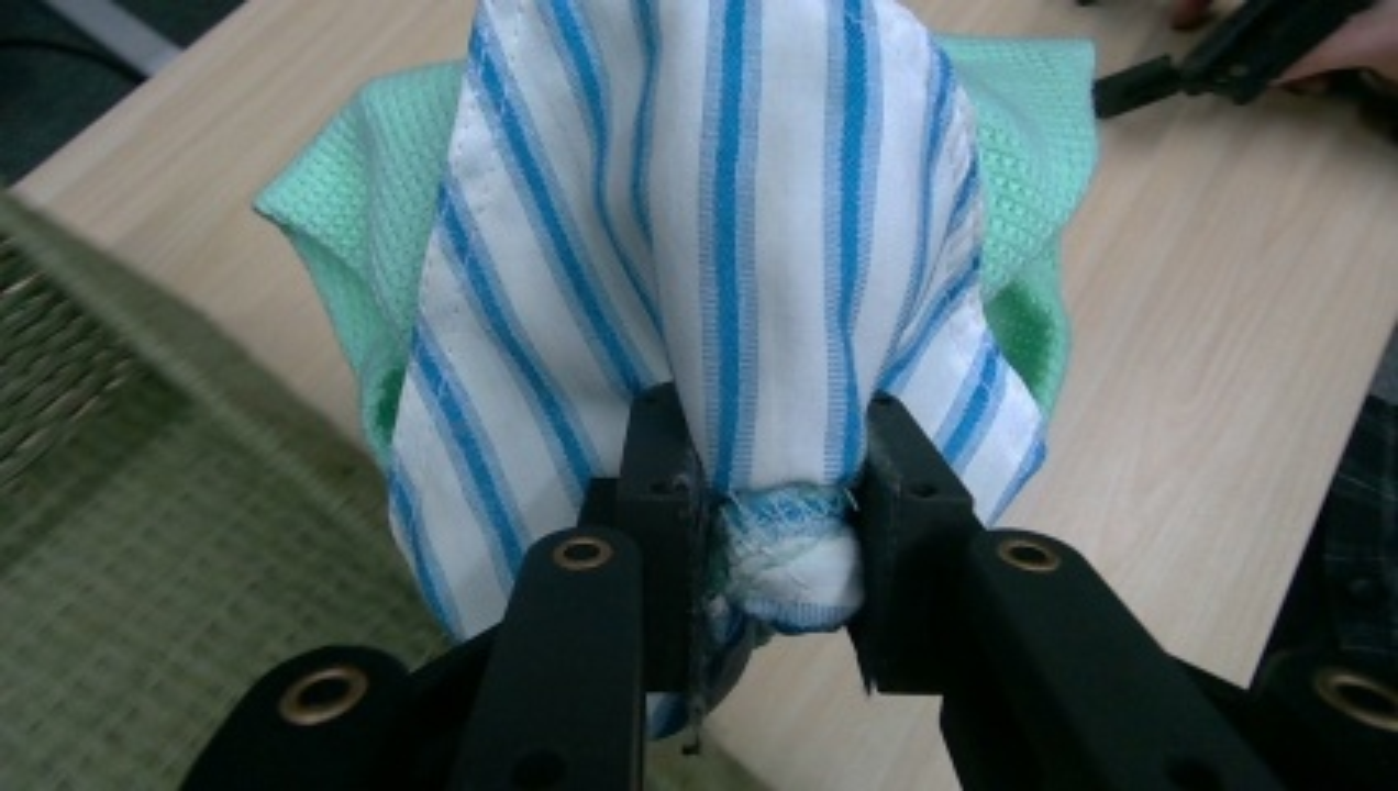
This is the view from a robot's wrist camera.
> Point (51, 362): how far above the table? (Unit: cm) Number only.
3.7
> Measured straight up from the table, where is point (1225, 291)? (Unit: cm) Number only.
0.0
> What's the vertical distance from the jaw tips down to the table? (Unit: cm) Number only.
20.0
